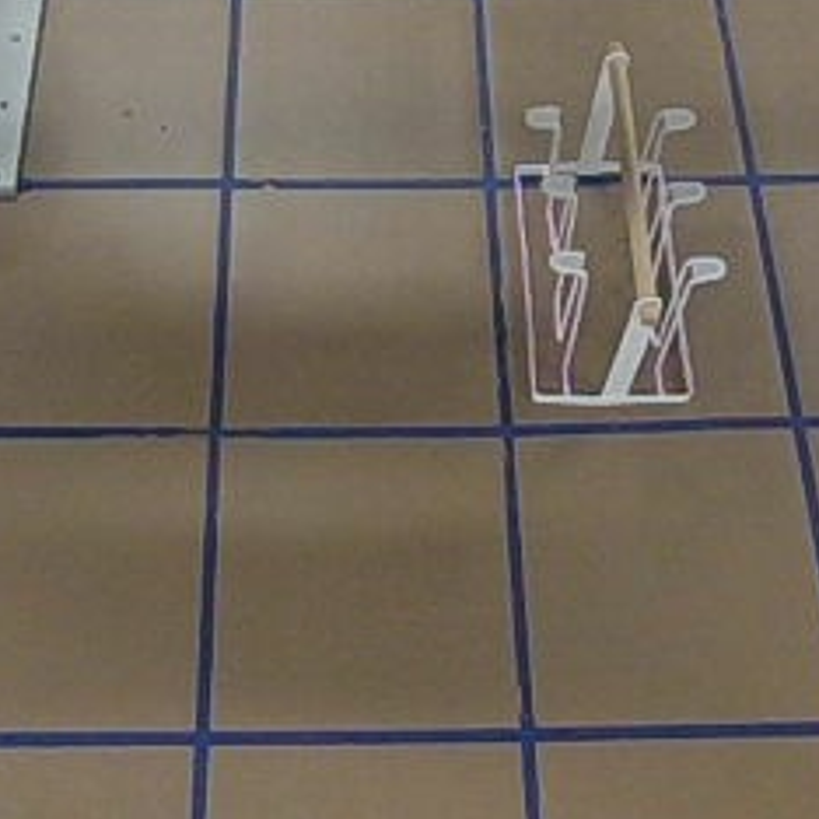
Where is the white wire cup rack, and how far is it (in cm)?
(610, 292), 112.0 cm
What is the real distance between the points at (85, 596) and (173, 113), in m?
0.46
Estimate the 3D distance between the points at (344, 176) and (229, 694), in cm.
46.4
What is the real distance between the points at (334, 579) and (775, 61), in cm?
65.5
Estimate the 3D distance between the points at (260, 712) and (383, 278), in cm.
37.5
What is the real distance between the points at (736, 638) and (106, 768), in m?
0.48
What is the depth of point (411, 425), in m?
1.06
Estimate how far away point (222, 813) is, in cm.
92.0
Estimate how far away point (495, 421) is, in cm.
106.4
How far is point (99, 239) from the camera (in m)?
1.15
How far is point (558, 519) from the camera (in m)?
1.02
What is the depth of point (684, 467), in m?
1.04
